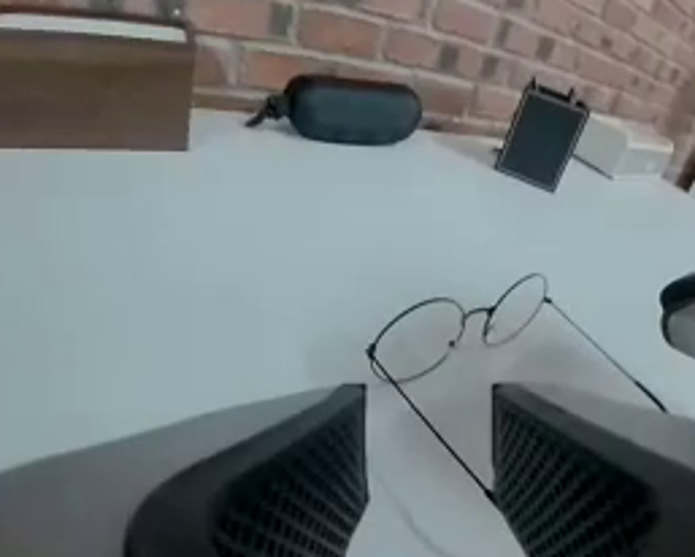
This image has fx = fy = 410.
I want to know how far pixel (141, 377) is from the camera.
19.4 cm
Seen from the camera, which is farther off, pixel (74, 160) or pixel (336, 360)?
pixel (74, 160)
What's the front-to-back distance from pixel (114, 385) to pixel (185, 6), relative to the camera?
17.9 cm
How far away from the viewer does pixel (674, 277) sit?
37.1 cm
